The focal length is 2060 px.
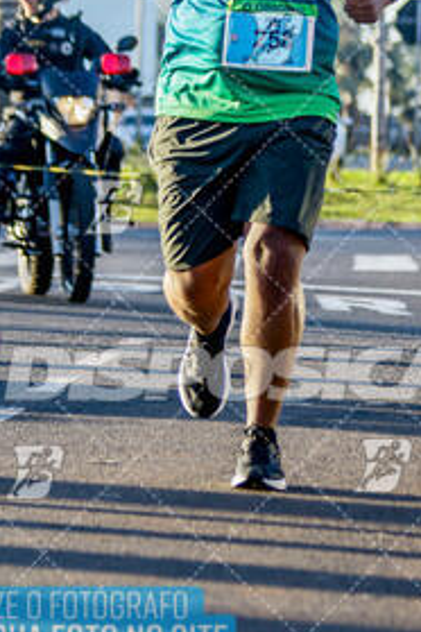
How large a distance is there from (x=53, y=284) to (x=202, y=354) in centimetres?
664

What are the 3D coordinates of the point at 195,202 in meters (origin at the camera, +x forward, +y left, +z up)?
(5.70, 0.04, 0.31)

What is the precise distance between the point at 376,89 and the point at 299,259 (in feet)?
78.8

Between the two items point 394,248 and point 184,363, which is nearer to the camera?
point 184,363

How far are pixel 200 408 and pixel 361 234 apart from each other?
553 inches

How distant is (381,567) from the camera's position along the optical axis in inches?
181

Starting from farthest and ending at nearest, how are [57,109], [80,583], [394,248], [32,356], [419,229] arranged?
[419,229]
[394,248]
[57,109]
[32,356]
[80,583]

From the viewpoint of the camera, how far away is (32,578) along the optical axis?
4.37 metres

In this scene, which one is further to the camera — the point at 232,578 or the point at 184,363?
the point at 184,363

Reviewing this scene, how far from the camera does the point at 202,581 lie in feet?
14.3

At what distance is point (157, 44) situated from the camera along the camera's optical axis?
259 ft

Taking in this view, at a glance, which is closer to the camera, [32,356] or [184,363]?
[184,363]

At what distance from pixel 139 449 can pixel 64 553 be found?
1.61 m

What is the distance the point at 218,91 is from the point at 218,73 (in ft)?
0.16

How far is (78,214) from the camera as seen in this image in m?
10.9

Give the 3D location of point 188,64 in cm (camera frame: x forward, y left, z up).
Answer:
(568, 6, 69)

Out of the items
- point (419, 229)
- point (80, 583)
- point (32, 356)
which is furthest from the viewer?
point (419, 229)

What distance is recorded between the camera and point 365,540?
193 inches

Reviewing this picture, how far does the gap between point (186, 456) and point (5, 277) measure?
7.17m

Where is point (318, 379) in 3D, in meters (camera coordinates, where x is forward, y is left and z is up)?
(8.23, -0.43, -0.25)

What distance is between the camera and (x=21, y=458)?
601cm

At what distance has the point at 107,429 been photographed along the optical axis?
6648 millimetres

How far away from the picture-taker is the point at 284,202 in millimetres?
5560
